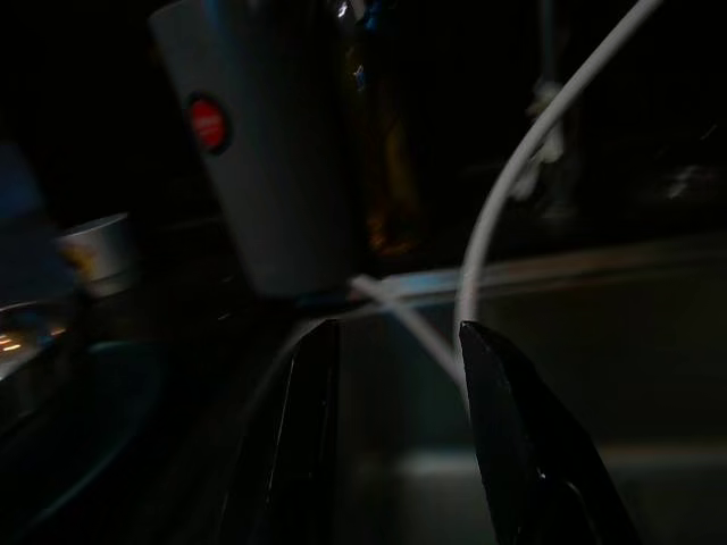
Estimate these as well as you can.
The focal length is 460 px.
Operator: Not the pixel distance, the real one: how far is the spot at pixel (148, 513) from the white hose at pixel (486, 216)? Roughly is fine. Spell it out.
Robot: Ten inches.
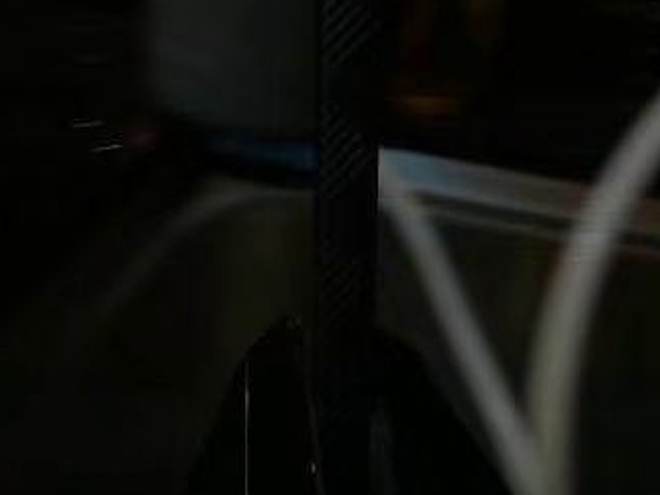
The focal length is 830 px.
Operator: Not the pixel distance, the real one: how far is the thin black chopstick at pixel (344, 46) from the spot at pixel (238, 142)? Roughly is fine. Spell it out.
Robot: Fourteen inches.
